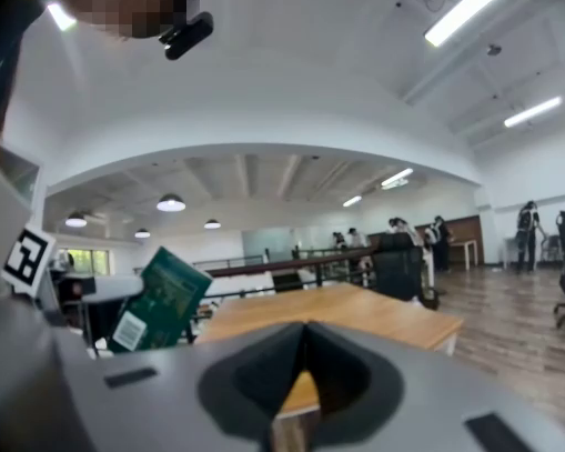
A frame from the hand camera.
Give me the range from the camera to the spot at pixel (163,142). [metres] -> Approximately 1.487 m
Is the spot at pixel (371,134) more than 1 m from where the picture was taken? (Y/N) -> Y
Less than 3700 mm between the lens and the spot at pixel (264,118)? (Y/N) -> Y
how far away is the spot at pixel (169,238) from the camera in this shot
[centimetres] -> Approximately 570.7 cm
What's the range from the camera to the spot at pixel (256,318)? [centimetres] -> Approximately 80.3 cm
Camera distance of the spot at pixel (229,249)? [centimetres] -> Approximately 595.8 cm
